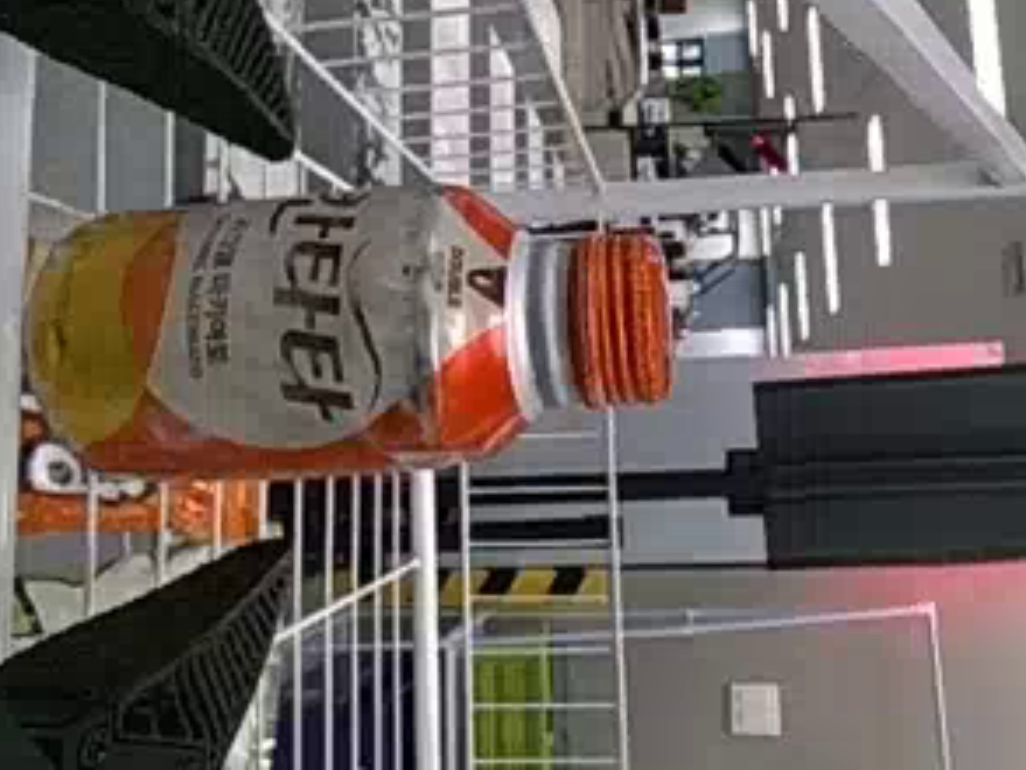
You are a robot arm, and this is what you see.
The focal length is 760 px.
Quick one: is the orange bottle at [323, 334] under 100 millimetres wide?
=> Yes.
How much does the orange bottle at [323, 334] measure along its longest side? Reply in plain English.
=> Measured end to end, the orange bottle at [323, 334] is approximately 131 millimetres.
